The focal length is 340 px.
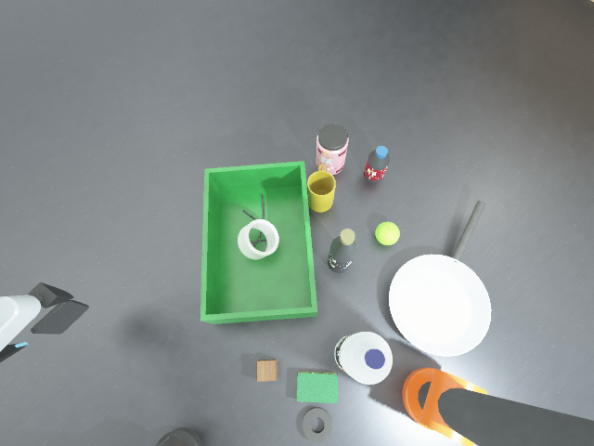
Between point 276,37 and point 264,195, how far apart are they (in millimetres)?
608

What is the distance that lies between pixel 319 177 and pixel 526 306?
0.613 meters

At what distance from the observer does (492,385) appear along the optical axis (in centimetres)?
78.6

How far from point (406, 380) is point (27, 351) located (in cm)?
94.0

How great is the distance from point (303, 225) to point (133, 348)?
0.535 m

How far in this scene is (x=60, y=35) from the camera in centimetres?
122.4

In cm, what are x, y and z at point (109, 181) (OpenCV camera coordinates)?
(-56.3, -12.4, 101.0)

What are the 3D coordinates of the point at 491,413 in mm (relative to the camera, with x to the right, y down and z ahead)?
(249, 243, 431)

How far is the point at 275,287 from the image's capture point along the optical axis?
0.880 metres

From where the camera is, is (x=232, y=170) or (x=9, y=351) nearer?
(x=9, y=351)

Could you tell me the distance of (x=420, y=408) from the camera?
2.445 feet

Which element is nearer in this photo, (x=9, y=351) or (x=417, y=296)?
(x=9, y=351)

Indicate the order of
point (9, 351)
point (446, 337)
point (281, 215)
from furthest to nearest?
point (281, 215) → point (446, 337) → point (9, 351)

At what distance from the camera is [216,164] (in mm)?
1016

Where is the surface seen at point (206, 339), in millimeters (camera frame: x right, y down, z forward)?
(-227, 292, 845)

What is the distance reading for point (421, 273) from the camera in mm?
877

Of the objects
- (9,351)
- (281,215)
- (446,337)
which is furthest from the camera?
(281,215)

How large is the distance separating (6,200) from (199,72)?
0.707 meters

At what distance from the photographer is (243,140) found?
1.041m

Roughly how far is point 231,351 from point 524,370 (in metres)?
0.700

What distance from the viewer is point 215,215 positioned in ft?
2.974

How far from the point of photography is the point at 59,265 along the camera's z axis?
92.7 cm

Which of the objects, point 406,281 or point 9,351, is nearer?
point 9,351
